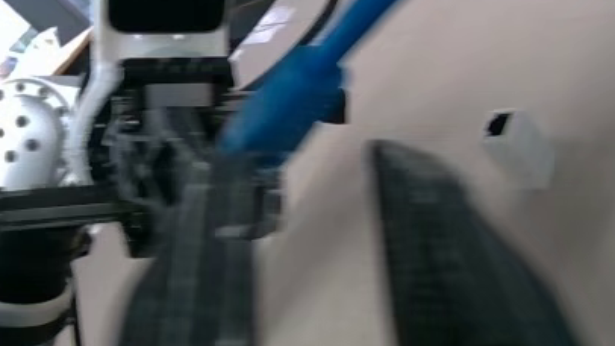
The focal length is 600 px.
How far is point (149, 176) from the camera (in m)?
0.19
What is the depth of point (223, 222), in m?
0.07
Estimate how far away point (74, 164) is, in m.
0.23
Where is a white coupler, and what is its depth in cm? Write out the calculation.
Pixel: (517, 149)
Endpoints: (491, 116), (549, 182)
Size in the image = sqrt((549 - 491)^2 + (182 - 116)^2) = 88 px
Real size ≈ 3.6 cm
Depth = focal length * real size / size in the image = 600 * 3.6 / 88 = 24.5 cm
